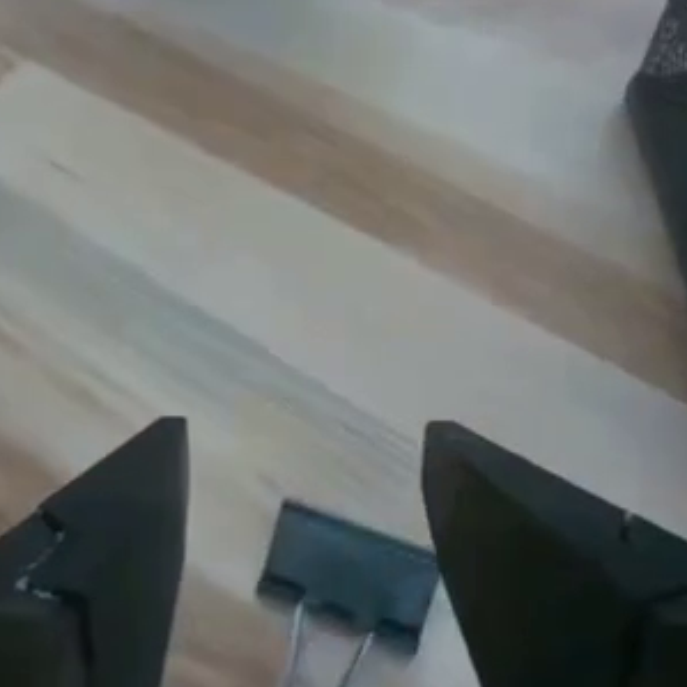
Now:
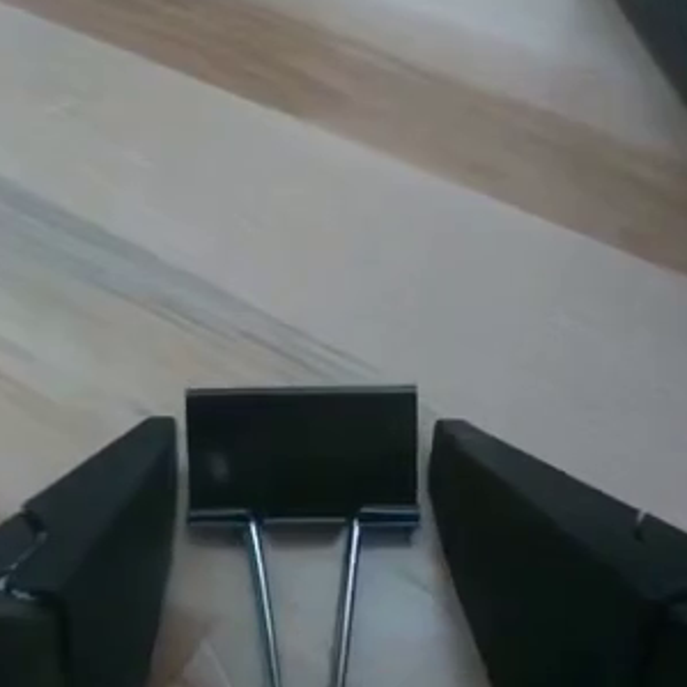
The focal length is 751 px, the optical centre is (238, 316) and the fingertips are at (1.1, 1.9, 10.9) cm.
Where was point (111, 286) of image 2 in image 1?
[241, 378]
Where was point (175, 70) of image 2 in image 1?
[285, 191]
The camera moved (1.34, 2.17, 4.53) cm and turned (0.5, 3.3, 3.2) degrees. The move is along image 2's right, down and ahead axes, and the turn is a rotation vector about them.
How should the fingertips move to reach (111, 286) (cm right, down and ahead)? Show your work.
Match in image 1: (241, 378)
Lens distortion: small
Corrected for the turn = (241, 378) rotated by (-0.5, -3.3, -3.2) degrees = (201, 386)
Shift in y = 386 - 286 = 100 px
Pixels from centre = 386 - 316 = 70 px
Depth = (focal length · move down - pixels from centre · move ahead) / shift = (751 · 2.17 - 70 · 4.53) / 100 = (1629.67 - 317.1) / 100 = 1312.57 / 100 = 13.1 cm
Right of the camera = (x - centre x) · depth / focal length = (111 - 238) · 13.1 / 751 = -2.2 cm
Down from the camera = (y - centre y) · depth / focal length = (286 - 316) · 13.1 / 751 = -0.5 cm
Offset = (right, down, depth) - fingertips = (-2.2, -0.5, 13.1) - (1.1, 1.9, 10.9) = (-3.3, -2.4, 2.2) cm
Between the fingers? no
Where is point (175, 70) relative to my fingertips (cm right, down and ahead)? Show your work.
Match in image 1: (285, 191)
Lens distortion: small
Corrected for the turn = (285, 191) rotated by (-0.5, -3.3, -3.2) degrees = (235, 197)
Shift in y = 197 - 70 = 127 px
Pixels from centre = 197 - 316 = -119 px
Depth = (focal length · move down - pixels from centre · move ahead) / shift = (751 · 2.17 - (-119) · 4.53) / 127 = (1629.67 - (-539.07)) / 127 = 2168.74 / 127 = 17.1 cm
Right of the camera = (x - centre x) · depth / focal length = (175 - 238) · 17.1 / 751 = -1.4 cm
Down from the camera = (y - centre y) · depth / focal length = (70 - 316) · 17.1 / 751 = -5.6 cm
Offset = (right, down, depth) - fingertips = (-1.4, -5.6, 17.1) - (1.1, 1.9, 10.9) = (-2.5, -7.5, 6.2) cm
Between the fingers? no
